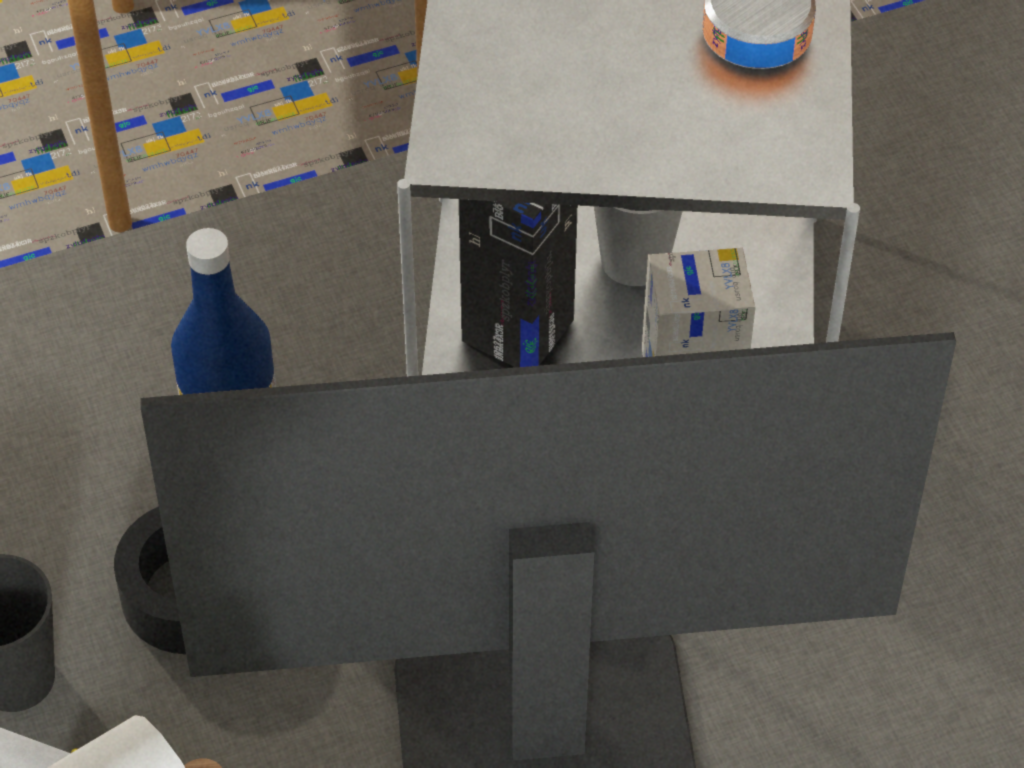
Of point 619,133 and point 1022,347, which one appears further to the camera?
point 1022,347

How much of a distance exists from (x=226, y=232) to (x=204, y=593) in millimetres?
585

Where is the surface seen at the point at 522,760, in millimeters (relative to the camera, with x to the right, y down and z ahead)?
(8, 284, 1919)

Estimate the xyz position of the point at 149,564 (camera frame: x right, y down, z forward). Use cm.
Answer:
(-28.8, 14.3, 202.0)

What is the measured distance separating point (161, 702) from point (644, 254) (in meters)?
0.561

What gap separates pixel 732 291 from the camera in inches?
80.25

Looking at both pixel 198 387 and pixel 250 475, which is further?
pixel 198 387

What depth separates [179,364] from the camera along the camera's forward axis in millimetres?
1928

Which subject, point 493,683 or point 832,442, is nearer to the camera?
point 832,442

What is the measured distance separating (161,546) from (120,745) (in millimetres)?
788

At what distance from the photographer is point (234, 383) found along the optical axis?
6.313 feet

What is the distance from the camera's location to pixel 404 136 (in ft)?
10.388

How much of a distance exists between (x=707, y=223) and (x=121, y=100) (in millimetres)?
1184

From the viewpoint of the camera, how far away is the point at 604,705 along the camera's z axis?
6.394 feet

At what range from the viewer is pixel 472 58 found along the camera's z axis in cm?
194.9

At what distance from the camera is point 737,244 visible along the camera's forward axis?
7.330ft

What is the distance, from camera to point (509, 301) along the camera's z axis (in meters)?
2.084

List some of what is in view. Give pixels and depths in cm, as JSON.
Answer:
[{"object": "box", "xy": [697, 303], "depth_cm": 203.0}]
